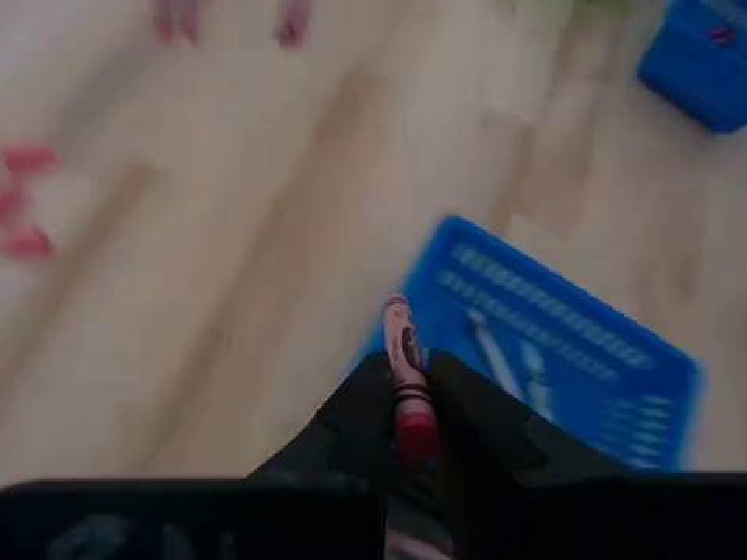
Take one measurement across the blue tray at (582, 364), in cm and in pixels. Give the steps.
Physical size ≈ 15.3 cm
Edges: (415, 265), (688, 428)
Apparent size = √((688 - 415)² + (428 - 265)²) = 318 px
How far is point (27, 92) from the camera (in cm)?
29.3
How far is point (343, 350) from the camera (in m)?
0.277
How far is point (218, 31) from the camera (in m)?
0.338
